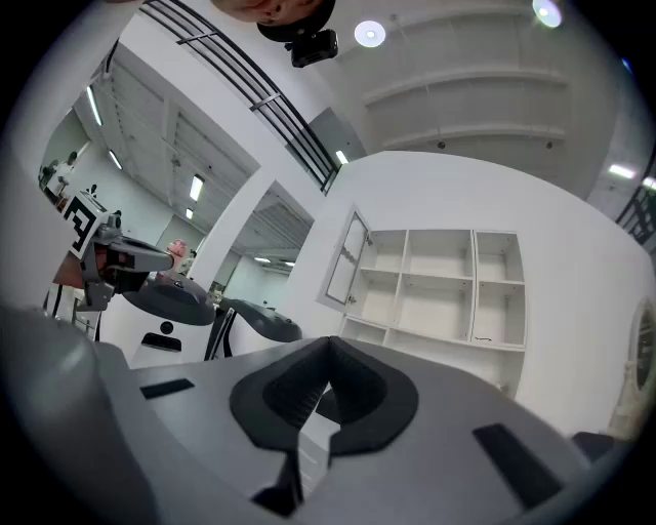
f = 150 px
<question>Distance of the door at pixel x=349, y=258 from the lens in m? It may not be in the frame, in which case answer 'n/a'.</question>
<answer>0.93</answer>
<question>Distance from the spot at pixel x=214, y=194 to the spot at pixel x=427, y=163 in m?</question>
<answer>3.83</answer>
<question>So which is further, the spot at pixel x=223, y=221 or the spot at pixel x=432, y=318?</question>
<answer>spot at pixel x=223, y=221</answer>
